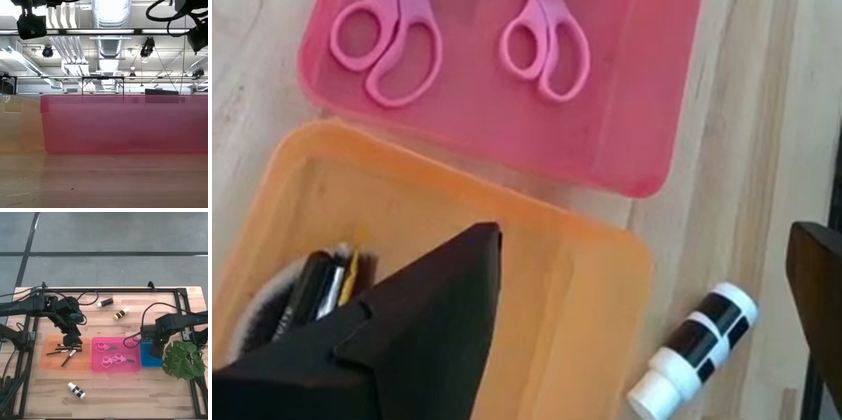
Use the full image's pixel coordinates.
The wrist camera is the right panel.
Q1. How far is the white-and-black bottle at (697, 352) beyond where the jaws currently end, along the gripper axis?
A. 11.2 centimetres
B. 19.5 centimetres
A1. B. 19.5 centimetres

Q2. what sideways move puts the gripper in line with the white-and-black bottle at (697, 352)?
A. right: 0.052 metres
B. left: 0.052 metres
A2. A. right: 0.052 metres

